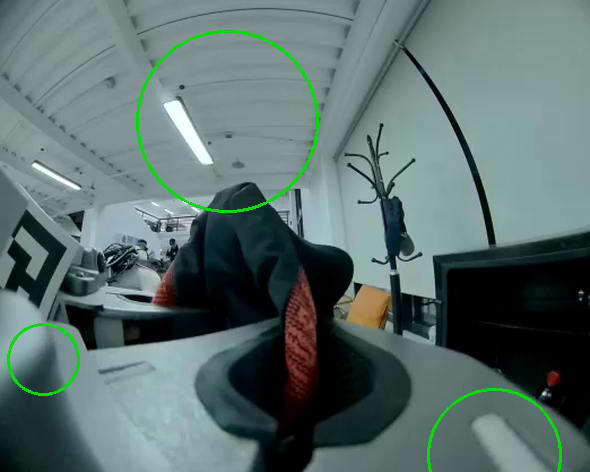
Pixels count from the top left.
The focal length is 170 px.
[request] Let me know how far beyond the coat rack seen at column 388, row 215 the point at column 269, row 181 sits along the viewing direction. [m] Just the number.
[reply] 2.82
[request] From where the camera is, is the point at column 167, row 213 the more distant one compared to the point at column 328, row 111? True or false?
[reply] True.
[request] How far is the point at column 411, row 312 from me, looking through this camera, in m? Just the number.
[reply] 1.23
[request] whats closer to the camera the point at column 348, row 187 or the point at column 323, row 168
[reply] point at column 348, row 187
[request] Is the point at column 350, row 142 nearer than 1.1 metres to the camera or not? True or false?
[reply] False.
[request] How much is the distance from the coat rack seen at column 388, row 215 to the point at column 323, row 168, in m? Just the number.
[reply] 2.01
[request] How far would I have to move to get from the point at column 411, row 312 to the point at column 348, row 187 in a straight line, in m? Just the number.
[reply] 1.63
